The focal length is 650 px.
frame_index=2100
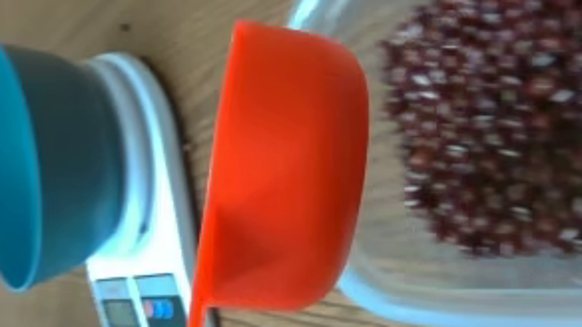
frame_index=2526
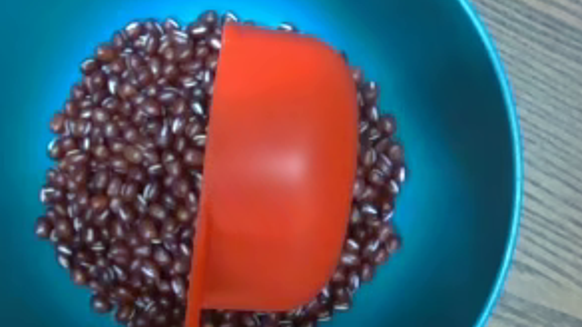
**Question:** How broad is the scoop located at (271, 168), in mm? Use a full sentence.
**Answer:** From the image, the width of the scoop located at (271, 168) is estimated at 30 millimetres.

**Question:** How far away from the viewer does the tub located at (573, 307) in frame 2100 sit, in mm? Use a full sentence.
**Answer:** From where the picture was taken, the tub located at (573, 307) in frame 2100 is about 145 millimetres away.

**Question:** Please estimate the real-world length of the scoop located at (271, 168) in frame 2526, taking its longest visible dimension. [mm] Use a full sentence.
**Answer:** At full length, the scoop located at (271, 168) in frame 2526 measures close to 57 millimetres.

